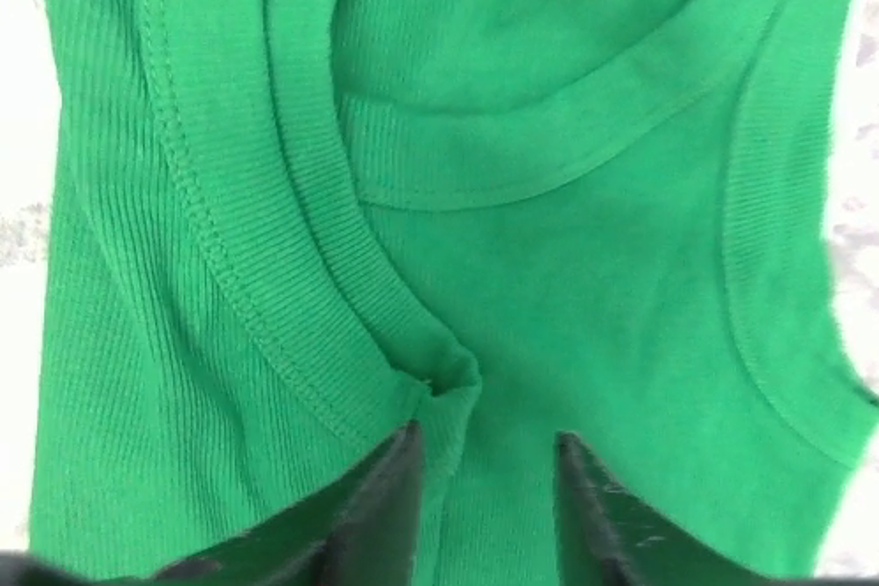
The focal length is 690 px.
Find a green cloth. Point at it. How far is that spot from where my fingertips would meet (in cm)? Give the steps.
Where the fingertips would meet: at (487, 445), depth ~ 14.9 cm
Green cloth: at (488, 186), depth ~ 18.1 cm
Ahead = object depth - fingertip depth = 18.1 - 14.9 = 3.2 cm
Right of the fingertips ~ -0.1 cm
Down from the fingertips ~ -6.4 cm
Straight-line distance = sqrt(ahead**2 + right**2 + down**2) = sqrt(3.2**2 + (-0.1)**2 + (-6.4)**2) = 7.2 cm
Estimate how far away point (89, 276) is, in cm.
15.8
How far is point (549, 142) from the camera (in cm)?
18.5
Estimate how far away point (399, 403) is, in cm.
18.4
